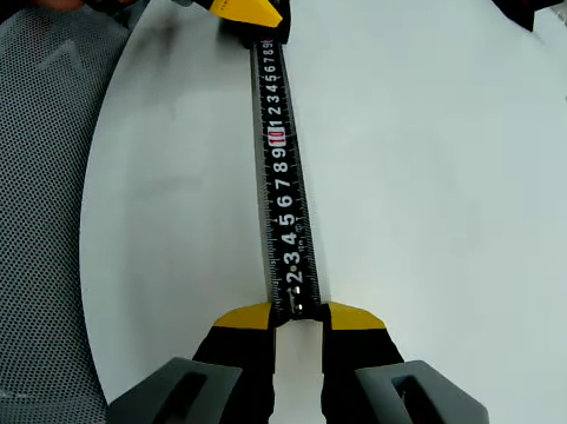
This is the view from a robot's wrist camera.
range to the tape measure:
10.6 centimeters.
grip width for the tape measure:
2.2 centimeters.
